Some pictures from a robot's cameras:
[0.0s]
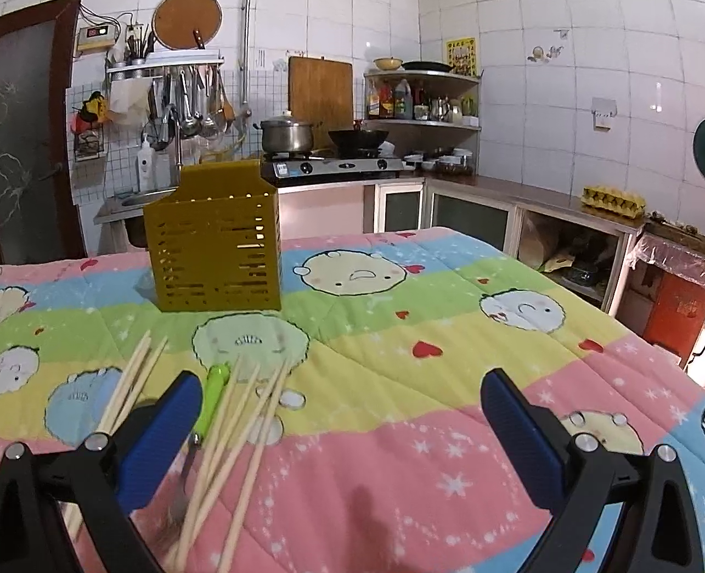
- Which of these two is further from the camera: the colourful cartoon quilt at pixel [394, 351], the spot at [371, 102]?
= spot at [371, 102]
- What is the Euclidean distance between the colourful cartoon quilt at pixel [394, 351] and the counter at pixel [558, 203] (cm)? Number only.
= 135.2
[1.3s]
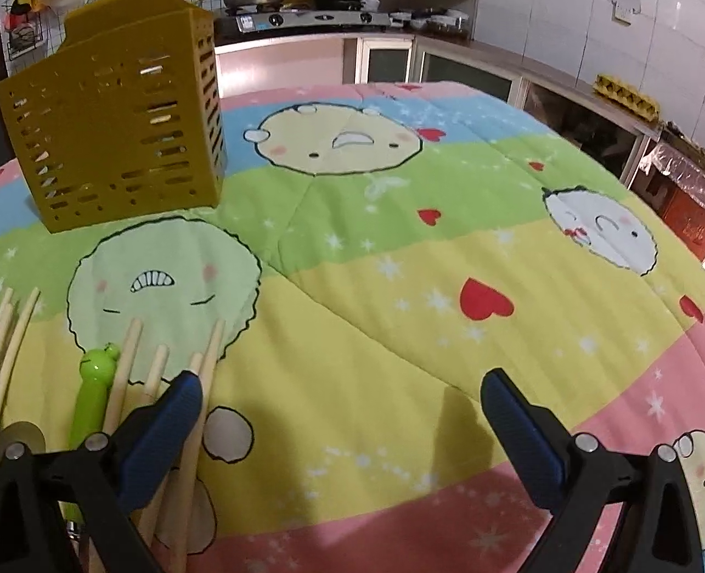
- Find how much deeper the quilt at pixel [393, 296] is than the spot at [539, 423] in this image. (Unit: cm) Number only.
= 8.2
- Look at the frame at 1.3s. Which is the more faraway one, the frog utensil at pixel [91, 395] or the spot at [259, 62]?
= spot at [259, 62]
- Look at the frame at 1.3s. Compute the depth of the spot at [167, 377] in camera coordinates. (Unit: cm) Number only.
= 12.4
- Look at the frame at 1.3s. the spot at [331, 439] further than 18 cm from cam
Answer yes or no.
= no
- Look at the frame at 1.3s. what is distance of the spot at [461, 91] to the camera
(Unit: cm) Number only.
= 37.9
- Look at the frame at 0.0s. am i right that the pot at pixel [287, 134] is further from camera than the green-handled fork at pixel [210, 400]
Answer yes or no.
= yes
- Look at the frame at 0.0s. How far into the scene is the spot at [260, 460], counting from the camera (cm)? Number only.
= 19.0
